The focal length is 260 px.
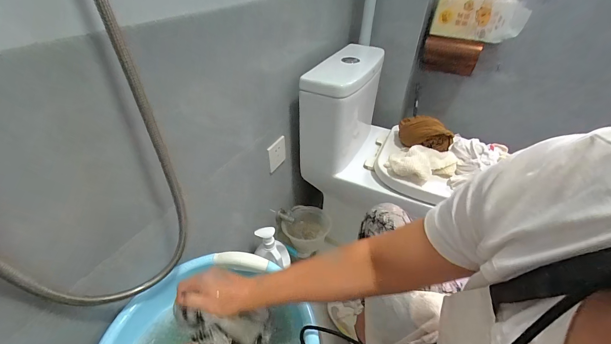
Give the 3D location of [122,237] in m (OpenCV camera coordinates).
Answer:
(-0.298, 0.106, 0.432)

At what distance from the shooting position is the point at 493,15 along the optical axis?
94.5 cm

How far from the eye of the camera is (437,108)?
49.41 inches

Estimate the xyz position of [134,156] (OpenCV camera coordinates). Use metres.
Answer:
(-0.258, -0.024, 0.399)

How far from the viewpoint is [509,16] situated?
3.036 feet

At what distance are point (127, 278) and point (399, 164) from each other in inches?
26.72

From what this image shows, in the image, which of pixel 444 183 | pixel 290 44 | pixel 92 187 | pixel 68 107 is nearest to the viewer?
pixel 68 107

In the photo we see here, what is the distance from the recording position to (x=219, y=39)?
0.737m

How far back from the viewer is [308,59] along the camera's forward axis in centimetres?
110.3

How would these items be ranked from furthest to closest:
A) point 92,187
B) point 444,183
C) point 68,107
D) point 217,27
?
point 444,183 > point 217,27 > point 92,187 > point 68,107

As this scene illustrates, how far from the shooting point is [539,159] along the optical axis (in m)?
0.217

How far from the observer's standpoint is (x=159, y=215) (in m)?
0.463

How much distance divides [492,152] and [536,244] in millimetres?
657

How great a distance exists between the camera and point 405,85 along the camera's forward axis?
1192 mm

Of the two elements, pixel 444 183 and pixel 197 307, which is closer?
pixel 197 307

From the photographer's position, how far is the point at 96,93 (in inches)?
13.24

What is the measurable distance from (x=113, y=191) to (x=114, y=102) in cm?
13.4

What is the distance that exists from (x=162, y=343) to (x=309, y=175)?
0.621 m

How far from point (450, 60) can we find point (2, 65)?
1213 millimetres

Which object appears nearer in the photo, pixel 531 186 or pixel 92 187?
pixel 531 186

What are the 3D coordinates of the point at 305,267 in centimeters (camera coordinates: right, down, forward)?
(0.0, 14.7, 40.6)

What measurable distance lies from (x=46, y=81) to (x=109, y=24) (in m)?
0.094
